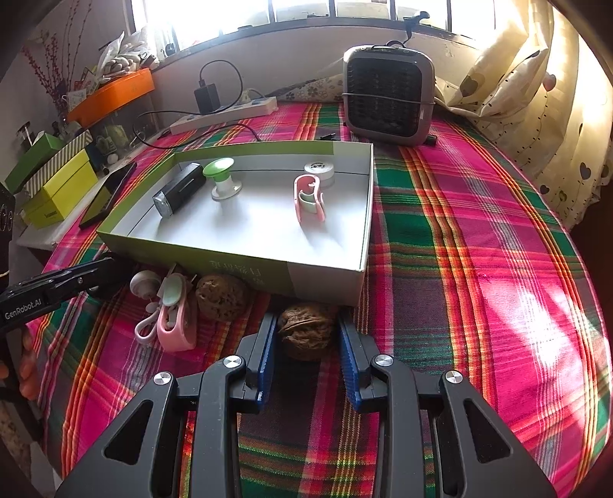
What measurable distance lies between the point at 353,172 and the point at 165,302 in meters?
0.197

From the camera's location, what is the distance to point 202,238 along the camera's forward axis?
0.184m

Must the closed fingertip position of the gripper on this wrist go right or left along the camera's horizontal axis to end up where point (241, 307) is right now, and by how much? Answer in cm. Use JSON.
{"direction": "left", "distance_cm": 3.7}

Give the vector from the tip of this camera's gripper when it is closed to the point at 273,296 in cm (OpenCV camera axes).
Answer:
(-2.0, -1.2, 1.5)

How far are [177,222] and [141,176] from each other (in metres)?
0.209

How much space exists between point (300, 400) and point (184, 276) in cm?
10.3

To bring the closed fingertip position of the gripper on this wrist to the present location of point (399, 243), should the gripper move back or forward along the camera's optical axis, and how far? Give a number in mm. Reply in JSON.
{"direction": "forward", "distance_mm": 32}

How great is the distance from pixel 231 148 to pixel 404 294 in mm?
221

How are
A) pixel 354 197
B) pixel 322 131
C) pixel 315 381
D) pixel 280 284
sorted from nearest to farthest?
pixel 315 381 → pixel 280 284 → pixel 354 197 → pixel 322 131

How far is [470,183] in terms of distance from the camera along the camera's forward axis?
207 mm

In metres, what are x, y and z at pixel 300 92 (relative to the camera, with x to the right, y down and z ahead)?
(-0.009, -0.366, 0.434)

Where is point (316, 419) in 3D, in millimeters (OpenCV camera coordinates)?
(6, 80, 96)

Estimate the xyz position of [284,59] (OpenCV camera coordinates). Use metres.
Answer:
(-0.047, -0.461, 0.407)

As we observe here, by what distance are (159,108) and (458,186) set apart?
0.763 metres

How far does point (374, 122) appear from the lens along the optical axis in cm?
25.4

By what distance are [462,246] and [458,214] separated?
0.040 meters

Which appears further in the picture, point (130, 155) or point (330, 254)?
point (130, 155)

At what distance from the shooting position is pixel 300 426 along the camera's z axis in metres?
0.095

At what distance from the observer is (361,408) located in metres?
0.065

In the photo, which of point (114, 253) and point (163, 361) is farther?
point (114, 253)

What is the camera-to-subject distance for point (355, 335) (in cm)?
9.5

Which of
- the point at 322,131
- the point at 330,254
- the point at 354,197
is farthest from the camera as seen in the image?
the point at 322,131

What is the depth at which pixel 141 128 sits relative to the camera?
18.45 inches

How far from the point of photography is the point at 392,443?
43mm

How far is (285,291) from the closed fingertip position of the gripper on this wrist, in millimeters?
22

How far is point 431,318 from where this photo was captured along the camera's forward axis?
123 millimetres

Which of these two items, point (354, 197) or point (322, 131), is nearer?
point (354, 197)
